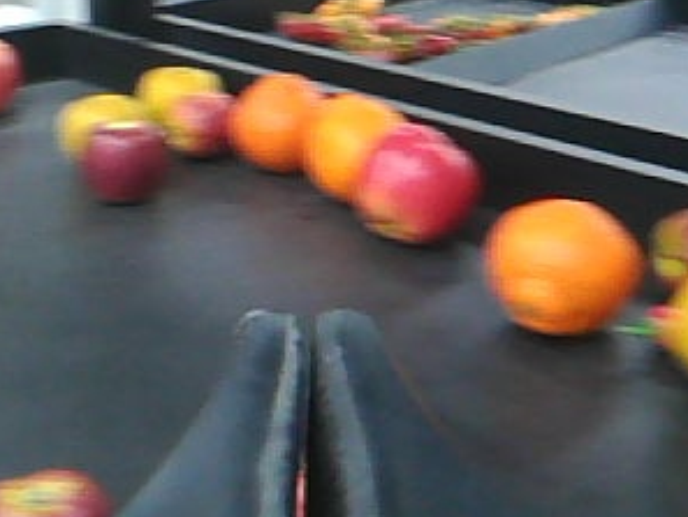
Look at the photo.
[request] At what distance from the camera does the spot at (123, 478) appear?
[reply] 629 millimetres
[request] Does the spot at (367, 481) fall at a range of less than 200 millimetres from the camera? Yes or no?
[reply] yes
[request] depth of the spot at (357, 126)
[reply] 980 millimetres
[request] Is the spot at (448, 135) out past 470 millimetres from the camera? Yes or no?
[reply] yes
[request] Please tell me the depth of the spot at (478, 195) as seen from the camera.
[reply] 1016 millimetres
